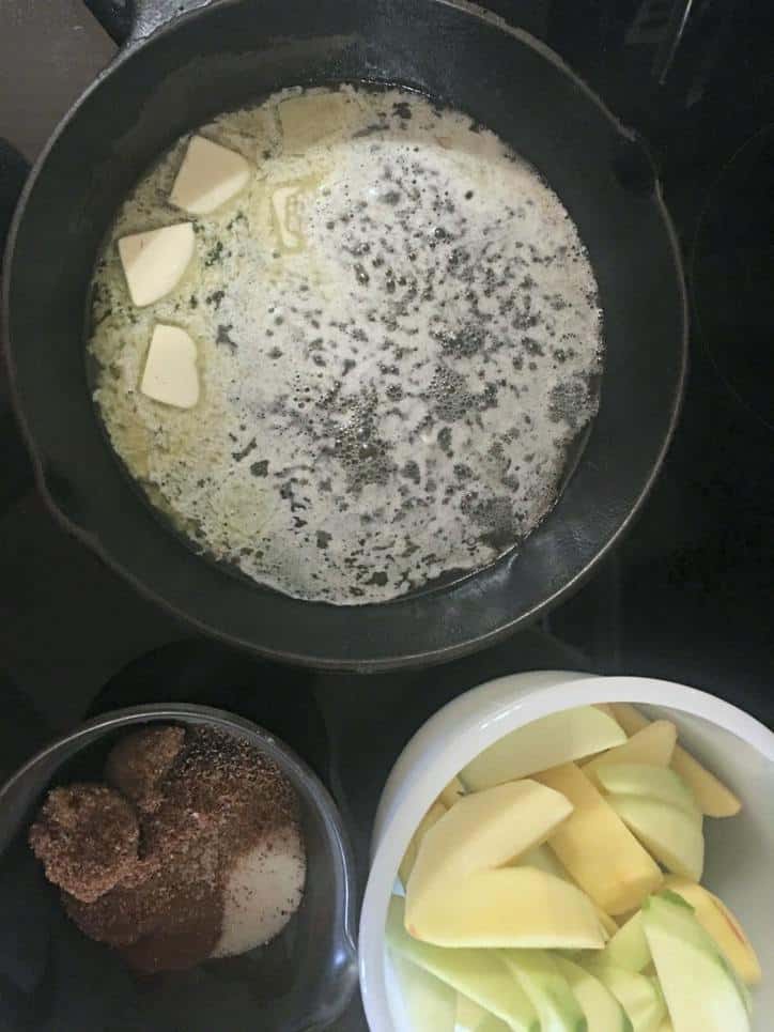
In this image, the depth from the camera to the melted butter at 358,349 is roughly 26in.
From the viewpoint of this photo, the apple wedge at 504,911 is 23in away.
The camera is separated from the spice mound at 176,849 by 26in.
